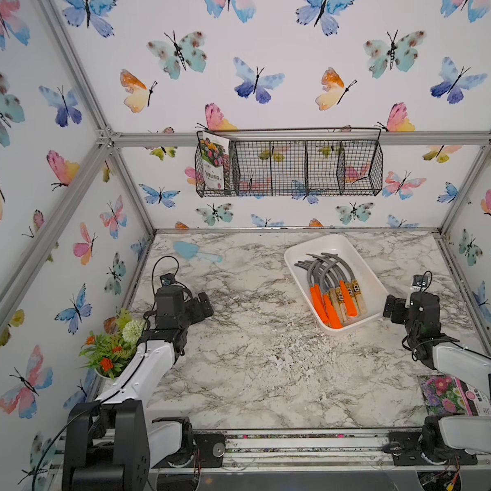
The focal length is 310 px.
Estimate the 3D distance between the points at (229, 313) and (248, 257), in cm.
23.9
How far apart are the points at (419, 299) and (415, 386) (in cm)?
31.3
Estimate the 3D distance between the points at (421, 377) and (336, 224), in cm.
64.1
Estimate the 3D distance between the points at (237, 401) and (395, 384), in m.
0.441
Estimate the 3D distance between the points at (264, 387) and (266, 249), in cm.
50.7
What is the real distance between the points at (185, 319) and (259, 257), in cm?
45.9
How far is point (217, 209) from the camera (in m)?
1.212
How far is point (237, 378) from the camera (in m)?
0.872
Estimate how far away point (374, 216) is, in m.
1.239
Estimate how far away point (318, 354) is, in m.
0.913
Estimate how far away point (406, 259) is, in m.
1.146
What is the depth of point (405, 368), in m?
0.889
